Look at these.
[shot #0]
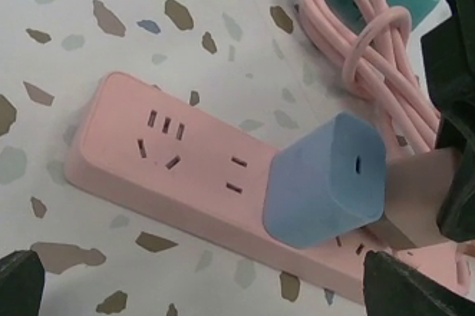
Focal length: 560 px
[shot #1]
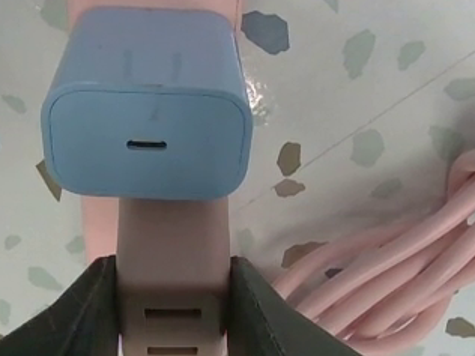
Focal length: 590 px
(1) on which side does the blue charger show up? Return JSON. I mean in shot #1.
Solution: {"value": "left"}
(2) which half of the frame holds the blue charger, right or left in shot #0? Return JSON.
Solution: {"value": "right"}
